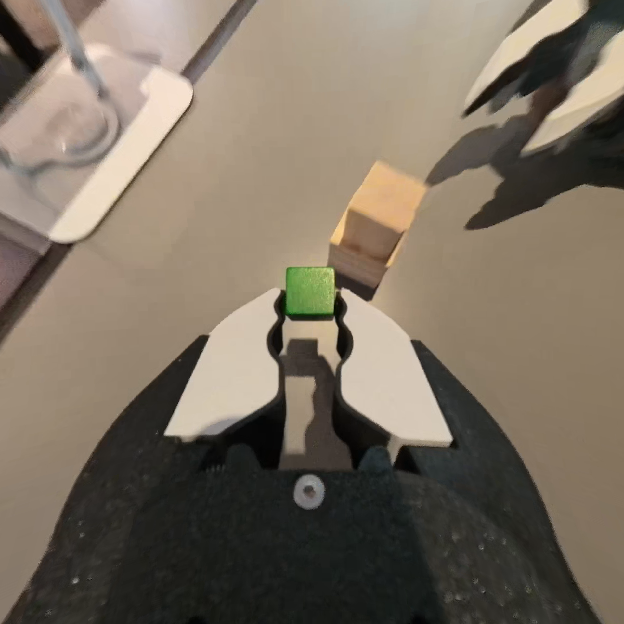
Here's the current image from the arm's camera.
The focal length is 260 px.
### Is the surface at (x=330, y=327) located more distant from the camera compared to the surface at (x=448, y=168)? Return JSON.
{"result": false}

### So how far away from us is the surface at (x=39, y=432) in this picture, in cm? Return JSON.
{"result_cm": 22.1}

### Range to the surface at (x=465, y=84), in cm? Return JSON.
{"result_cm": 30.3}

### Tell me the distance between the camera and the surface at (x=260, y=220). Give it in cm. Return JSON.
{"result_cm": 26.5}

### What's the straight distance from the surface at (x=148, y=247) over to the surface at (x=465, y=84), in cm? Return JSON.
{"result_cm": 39.6}

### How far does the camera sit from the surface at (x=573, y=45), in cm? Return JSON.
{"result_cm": 20.2}

